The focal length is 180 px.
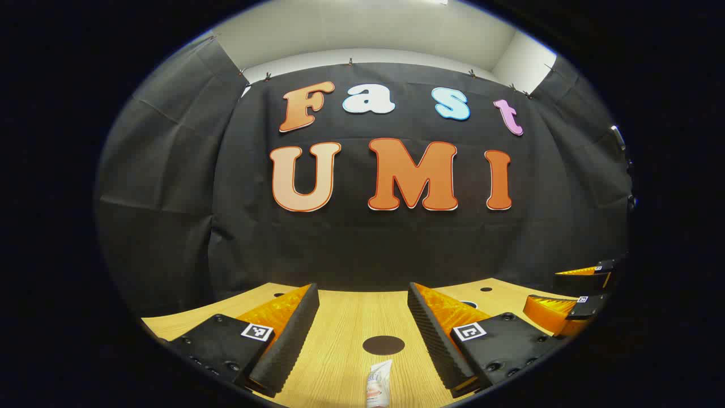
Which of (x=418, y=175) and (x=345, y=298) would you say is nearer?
(x=345, y=298)

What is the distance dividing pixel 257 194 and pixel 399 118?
2.294ft

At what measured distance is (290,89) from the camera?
0.670m

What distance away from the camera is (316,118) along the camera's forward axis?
0.667 metres

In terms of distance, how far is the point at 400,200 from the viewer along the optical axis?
0.680 metres

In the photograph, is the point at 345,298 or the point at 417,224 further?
the point at 417,224

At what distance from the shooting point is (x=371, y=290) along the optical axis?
692mm

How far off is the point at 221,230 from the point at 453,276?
1.099m

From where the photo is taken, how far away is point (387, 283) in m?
0.693

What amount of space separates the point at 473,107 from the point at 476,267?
0.904 m

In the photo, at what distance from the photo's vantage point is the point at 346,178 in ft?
2.214

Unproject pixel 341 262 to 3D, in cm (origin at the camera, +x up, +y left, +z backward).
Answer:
(-24.6, 8.5, -69.0)

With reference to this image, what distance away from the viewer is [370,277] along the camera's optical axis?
27.23 inches

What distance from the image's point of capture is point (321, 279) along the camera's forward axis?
2.273 feet

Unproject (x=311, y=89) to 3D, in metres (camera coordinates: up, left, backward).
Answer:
(0.648, 0.243, -0.667)

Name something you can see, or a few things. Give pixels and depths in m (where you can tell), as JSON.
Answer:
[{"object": "white toothpaste tube", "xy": [379, 385]}, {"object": "round dark coaster", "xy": [383, 344], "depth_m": 0.288}]

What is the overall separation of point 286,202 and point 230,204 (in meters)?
0.296

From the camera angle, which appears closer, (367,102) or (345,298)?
(345,298)
